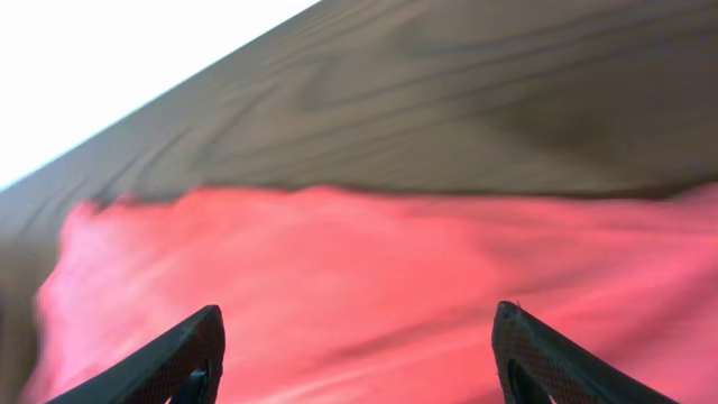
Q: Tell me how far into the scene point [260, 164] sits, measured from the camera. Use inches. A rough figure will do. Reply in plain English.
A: From where the picture was taken, point [260, 164] is about 13 inches away.
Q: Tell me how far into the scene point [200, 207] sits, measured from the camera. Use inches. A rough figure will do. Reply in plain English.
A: From where the picture was taken, point [200, 207] is about 14 inches away.
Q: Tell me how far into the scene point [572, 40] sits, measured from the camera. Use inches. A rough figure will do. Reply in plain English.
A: From where the picture was taken, point [572, 40] is about 9 inches away.
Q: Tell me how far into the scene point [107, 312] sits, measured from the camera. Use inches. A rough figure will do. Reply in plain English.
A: From where the picture was taken, point [107, 312] is about 16 inches away.
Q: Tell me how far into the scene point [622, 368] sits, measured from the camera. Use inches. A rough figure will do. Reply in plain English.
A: From where the picture was taken, point [622, 368] is about 7 inches away.
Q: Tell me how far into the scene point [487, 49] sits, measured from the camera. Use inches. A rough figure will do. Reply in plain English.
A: From where the picture was taken, point [487, 49] is about 10 inches away.
